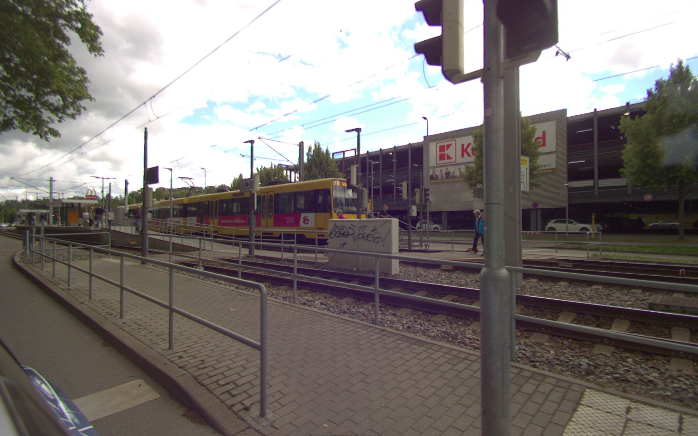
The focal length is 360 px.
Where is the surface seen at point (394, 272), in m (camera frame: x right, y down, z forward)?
(1.28, 1.36, 9.12)

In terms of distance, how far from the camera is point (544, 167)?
28949 mm

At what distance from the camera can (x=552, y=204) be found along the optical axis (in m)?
34.7

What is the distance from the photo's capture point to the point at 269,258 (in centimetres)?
1264

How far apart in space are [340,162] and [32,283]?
158 ft

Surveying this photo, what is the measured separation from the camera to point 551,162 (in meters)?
34.7

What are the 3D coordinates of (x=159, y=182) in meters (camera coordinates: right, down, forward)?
(-5.32, -0.95, 10.46)

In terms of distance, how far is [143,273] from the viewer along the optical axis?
9.27m

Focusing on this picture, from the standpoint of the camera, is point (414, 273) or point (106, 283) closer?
point (106, 283)

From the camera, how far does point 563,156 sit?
34.1m

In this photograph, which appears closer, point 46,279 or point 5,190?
point 46,279

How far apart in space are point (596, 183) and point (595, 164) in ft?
5.56

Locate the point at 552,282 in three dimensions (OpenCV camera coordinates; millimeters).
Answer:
(4842, 1491, 8392)

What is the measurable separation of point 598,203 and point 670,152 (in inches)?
470

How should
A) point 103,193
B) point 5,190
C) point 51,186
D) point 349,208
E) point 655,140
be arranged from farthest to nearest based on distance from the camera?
point 51,186, point 5,190, point 103,193, point 655,140, point 349,208

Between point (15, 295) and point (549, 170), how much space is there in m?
38.6

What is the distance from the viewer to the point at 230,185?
5977 cm

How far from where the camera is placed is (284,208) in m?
21.4

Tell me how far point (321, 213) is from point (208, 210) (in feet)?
43.3

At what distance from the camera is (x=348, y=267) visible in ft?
33.1

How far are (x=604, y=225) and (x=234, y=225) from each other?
34.5 meters

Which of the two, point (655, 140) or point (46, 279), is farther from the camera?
point (655, 140)

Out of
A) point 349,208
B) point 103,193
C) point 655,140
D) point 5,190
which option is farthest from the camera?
point 5,190
